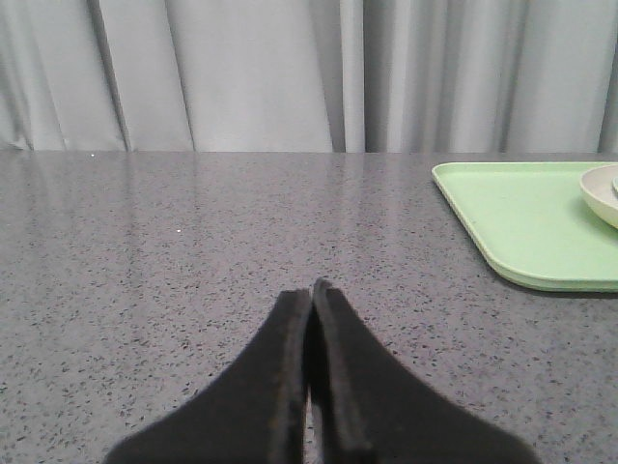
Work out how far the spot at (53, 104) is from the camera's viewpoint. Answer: 64.9 centimetres.
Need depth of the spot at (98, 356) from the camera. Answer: Somewhere near 25.3 centimetres.
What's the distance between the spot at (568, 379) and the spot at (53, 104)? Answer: Somewhere around 67.1 centimetres.
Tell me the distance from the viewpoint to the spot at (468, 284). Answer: The spot at (468, 284) sits about 31.5 centimetres away.
